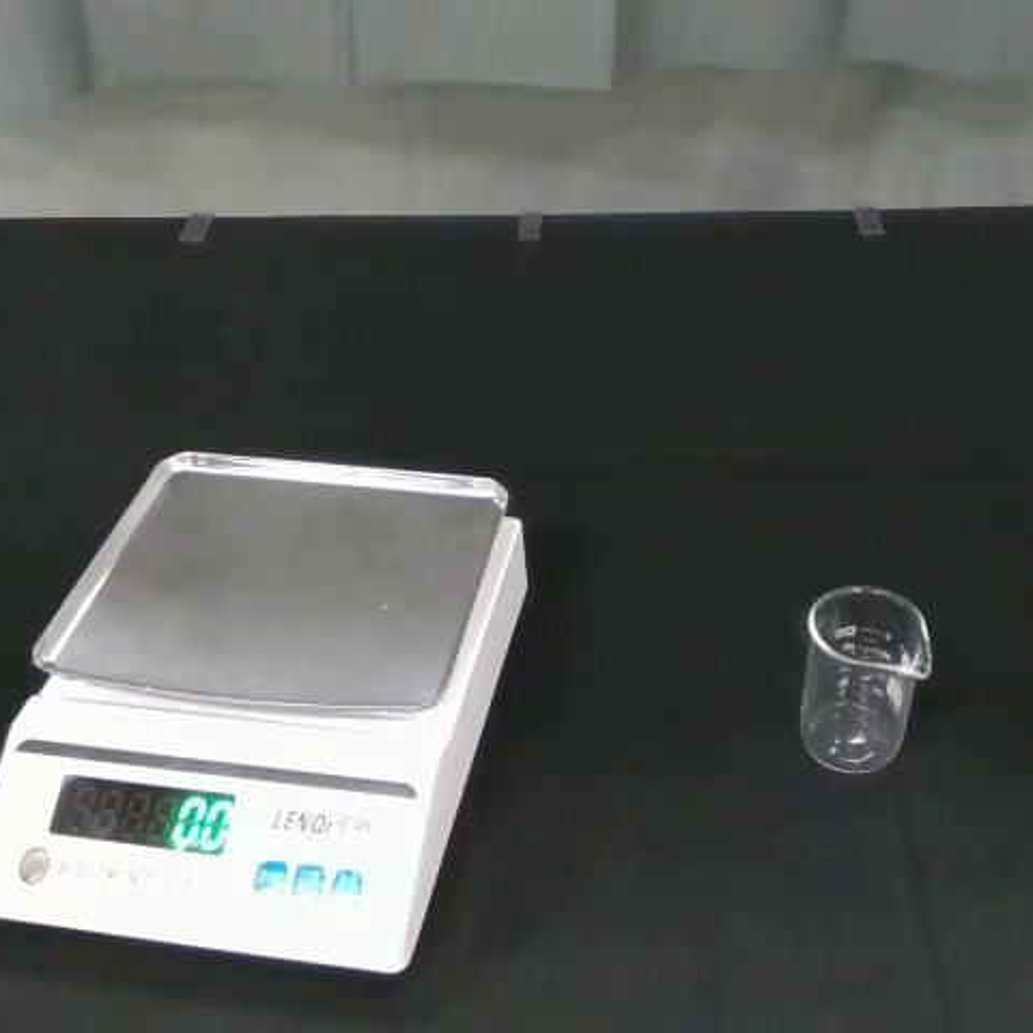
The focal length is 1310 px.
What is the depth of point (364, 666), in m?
0.582
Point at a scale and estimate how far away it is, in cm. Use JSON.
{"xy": [257, 711], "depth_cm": 57.1}
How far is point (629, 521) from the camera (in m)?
0.759
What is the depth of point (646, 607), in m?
0.705
